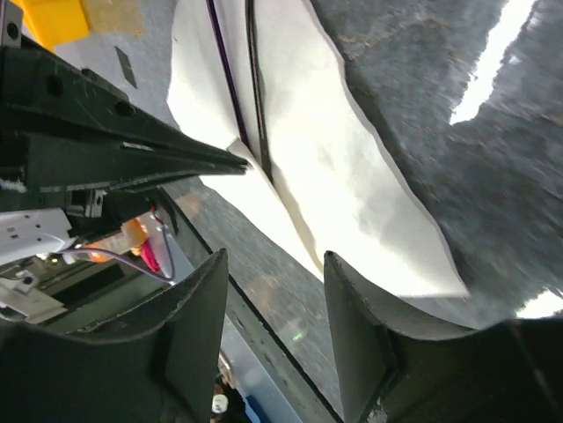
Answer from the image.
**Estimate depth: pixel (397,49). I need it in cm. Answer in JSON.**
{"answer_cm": 11.0}

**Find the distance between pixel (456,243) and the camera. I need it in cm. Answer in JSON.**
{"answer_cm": 12.5}

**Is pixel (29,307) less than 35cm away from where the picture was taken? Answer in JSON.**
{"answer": false}

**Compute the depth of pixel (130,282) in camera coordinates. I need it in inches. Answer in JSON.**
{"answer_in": 212.3}

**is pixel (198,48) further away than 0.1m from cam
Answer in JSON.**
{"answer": true}

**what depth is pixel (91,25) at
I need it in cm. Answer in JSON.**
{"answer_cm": 42.9}

